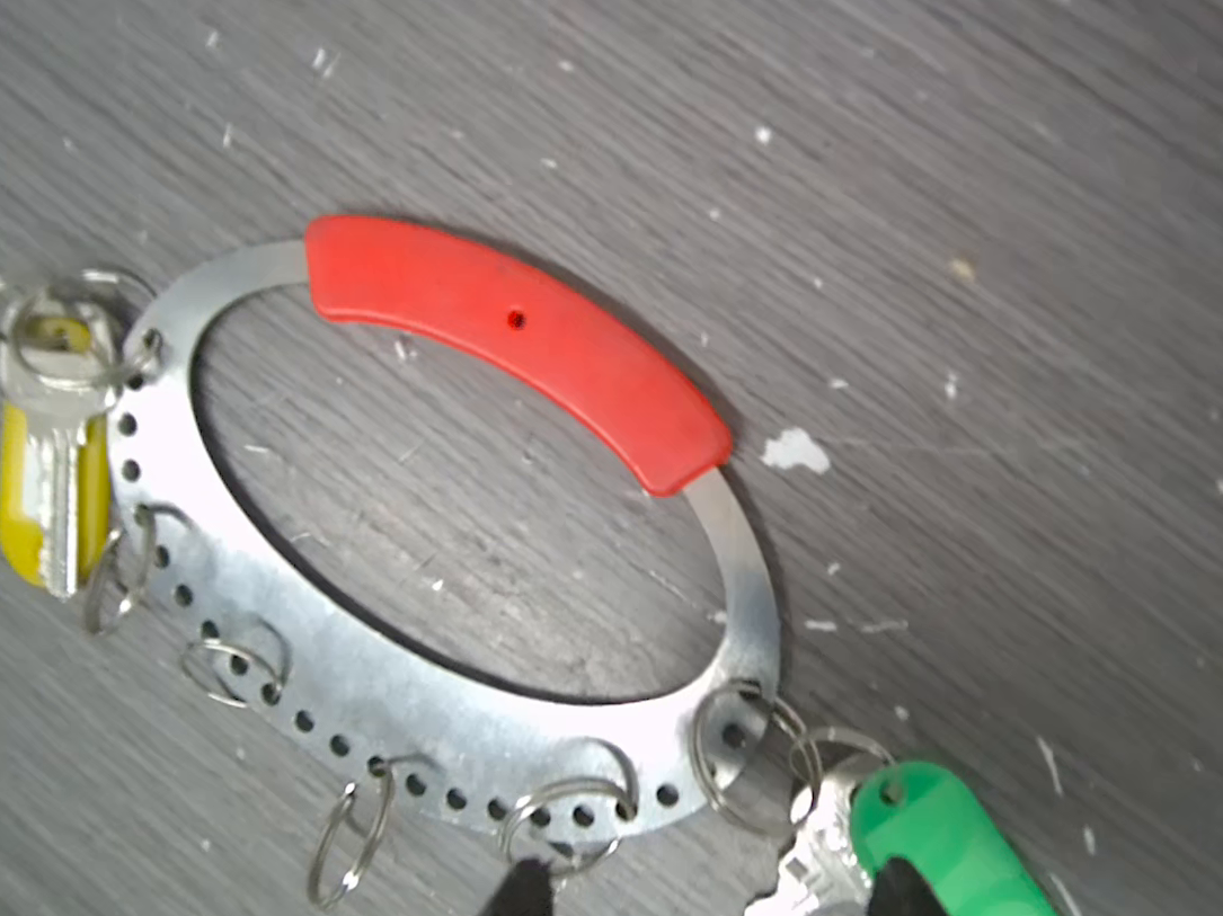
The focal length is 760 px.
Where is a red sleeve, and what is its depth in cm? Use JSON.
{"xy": [519, 345], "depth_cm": 13.0}
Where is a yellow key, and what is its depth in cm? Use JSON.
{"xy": [30, 471], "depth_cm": 14.6}
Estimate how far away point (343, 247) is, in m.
0.13
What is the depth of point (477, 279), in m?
0.13
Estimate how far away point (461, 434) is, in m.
0.14
